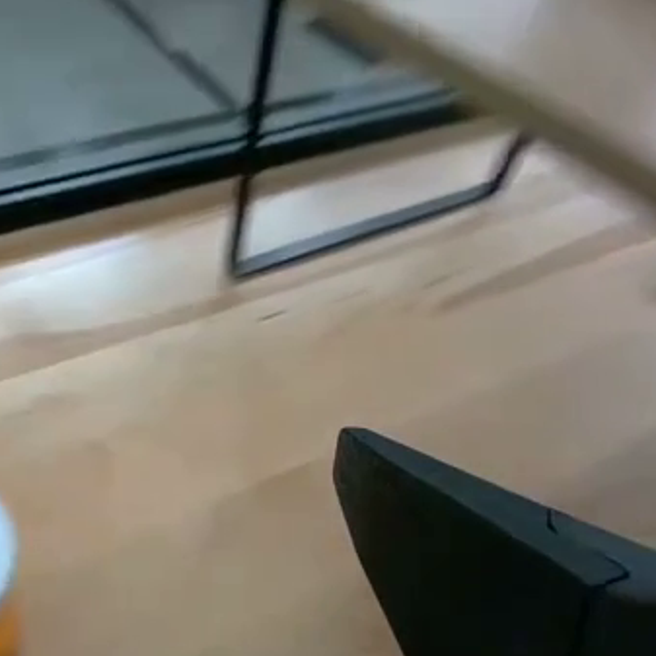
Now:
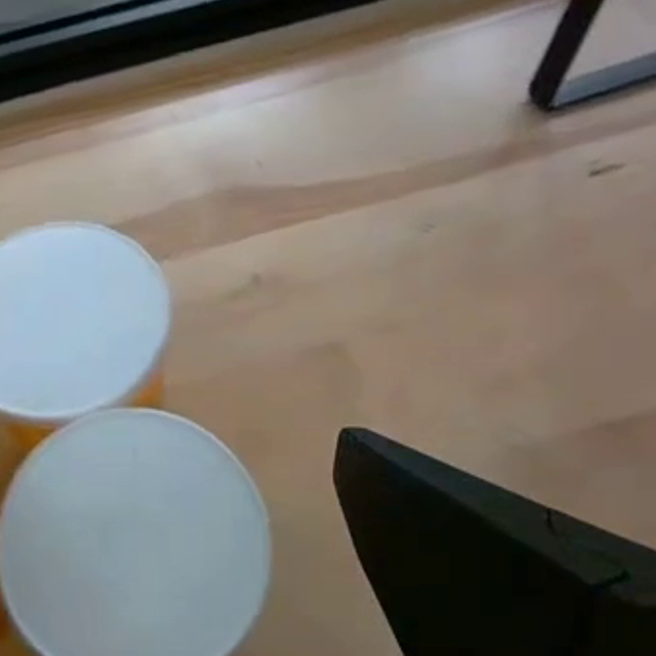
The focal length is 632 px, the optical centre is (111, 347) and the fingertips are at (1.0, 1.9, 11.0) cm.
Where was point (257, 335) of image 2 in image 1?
[42, 438]
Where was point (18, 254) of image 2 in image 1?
out of view
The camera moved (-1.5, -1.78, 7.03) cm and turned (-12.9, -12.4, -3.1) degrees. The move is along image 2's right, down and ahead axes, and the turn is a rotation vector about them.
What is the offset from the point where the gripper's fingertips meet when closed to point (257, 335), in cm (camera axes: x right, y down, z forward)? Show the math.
In image 1: (42, 438)
Lens distortion: small
Without the rotation = (42, 438) rotated by (12.9, 12.4, 3.1) degrees = (179, 294)
Parallax in x = 179 − 257 = -78 px
Pixels from centre = 179 − 111 = 68 px
Depth = (focal length × move right − pixels from centre × move ahead) / parallax = (632 × (-1.5) − 68 × 7.03) / (-78) = (-948 − 478.04) / (-78) = -1426.04 / (-78) = 18.3 cm
Right of the camera = (x − centre x) × depth / focal length = (257 − 111) × 18.3 / 632 = 4.2 cm
Down from the camera = (y − centre y) × depth / focal length = (335 − 347) × 18.3 / 632 = -0.3 cm
Offset = (right, down, depth) − fingertips = (4.2, -0.3, 18.3) − (1.0, 1.9, 11.0) = (3.2, -2.2, 7.3) cm
Is that point where the fingertips would close? no
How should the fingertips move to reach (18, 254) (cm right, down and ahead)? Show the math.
In image 1: out of view, so can't triangulate
Depth by eye ≈ 12.7 cm
Right of the camera = (x − centre x) × depth / focal length = (18 − 111) × 12.7 / 632 = -1.9 cm
Down from the camera = (y − centre y) × depth / focal length = (254 − 347) × 12.7 / 632 = -1.9 cm
Offset = (right, down, depth) − fingertips = (-1.9, -1.9, 12.7) − (1.0, 1.9, 11.0) = (-2.9, -3.8, 1.7) cm
Is that point where the fingertips would close? no
